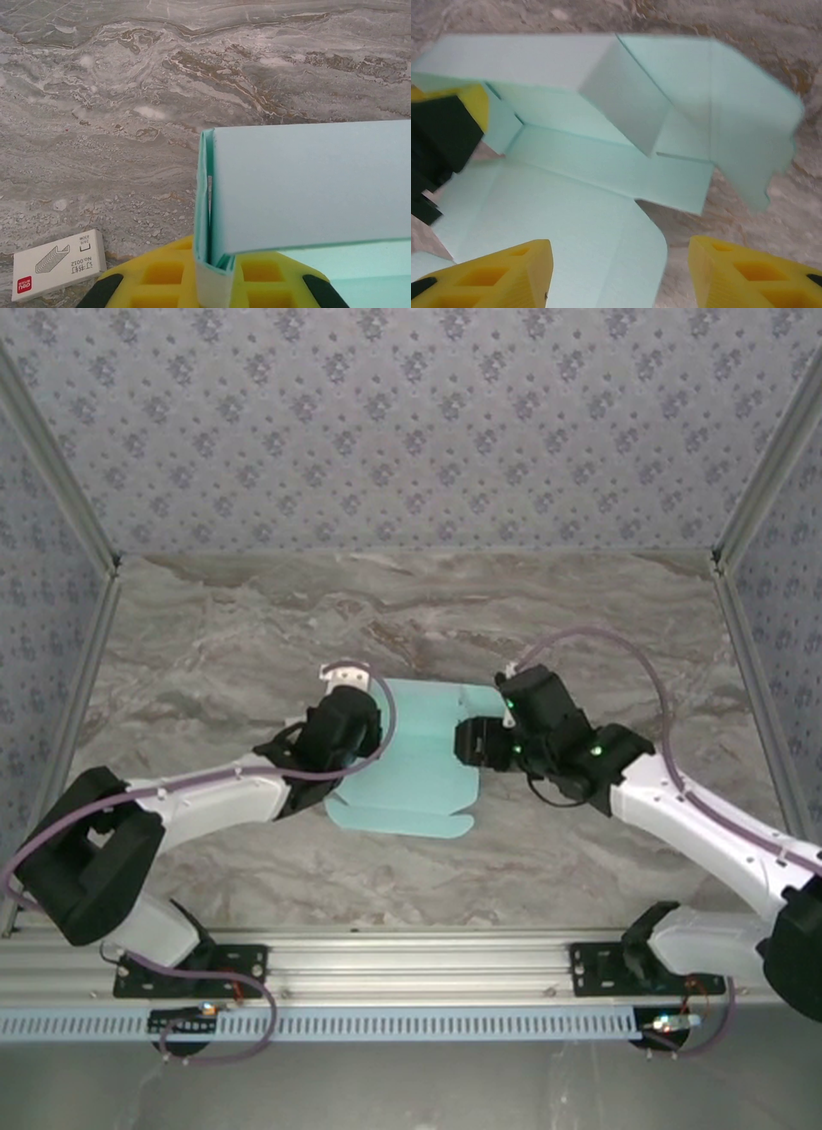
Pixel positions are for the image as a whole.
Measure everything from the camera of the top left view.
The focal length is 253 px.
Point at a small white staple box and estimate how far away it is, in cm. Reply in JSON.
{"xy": [57, 264], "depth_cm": 16.7}
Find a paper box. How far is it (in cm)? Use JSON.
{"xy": [308, 186], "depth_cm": 5.6}
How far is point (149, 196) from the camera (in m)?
0.209
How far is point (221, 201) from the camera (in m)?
0.054
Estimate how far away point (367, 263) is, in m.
0.123
